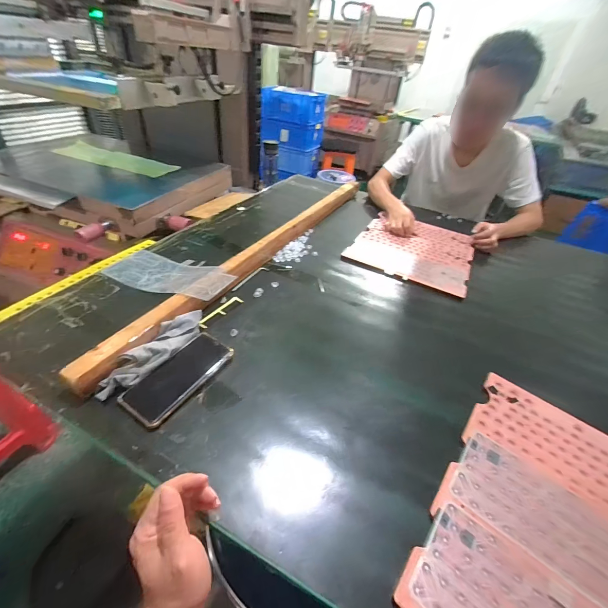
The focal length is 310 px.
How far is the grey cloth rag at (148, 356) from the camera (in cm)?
49.8
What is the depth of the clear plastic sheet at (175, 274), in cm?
67.2
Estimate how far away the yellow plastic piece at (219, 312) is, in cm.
61.2
